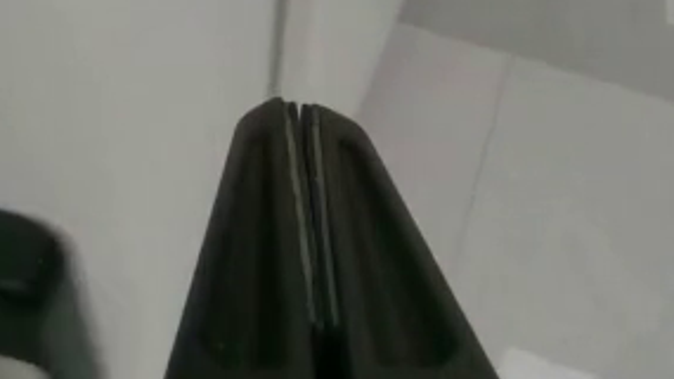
Looking through the camera, pixel column 663, row 320 is about 93.3 cm away.
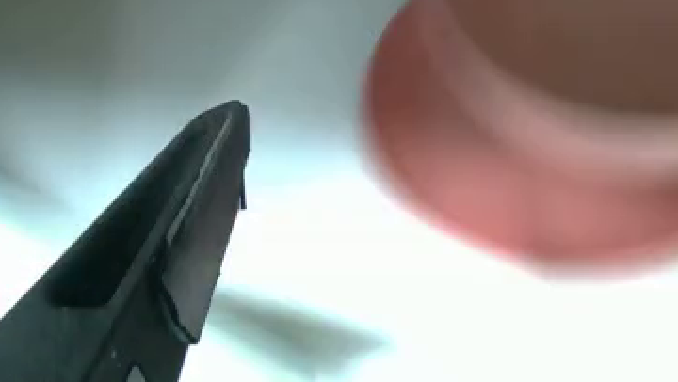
Looking through the camera, the plate at column 462, row 160 is about 25.5 cm away.
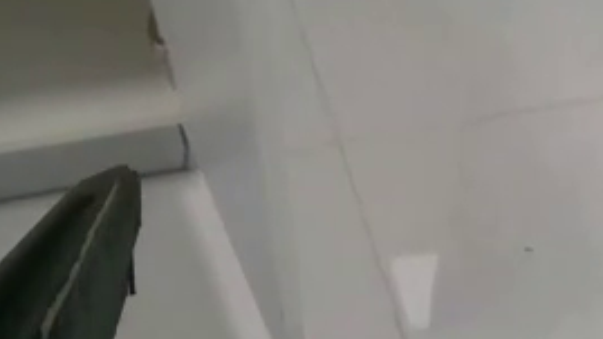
Looking through the camera, the floor at column 595, row 259 is about 85.0 cm away.
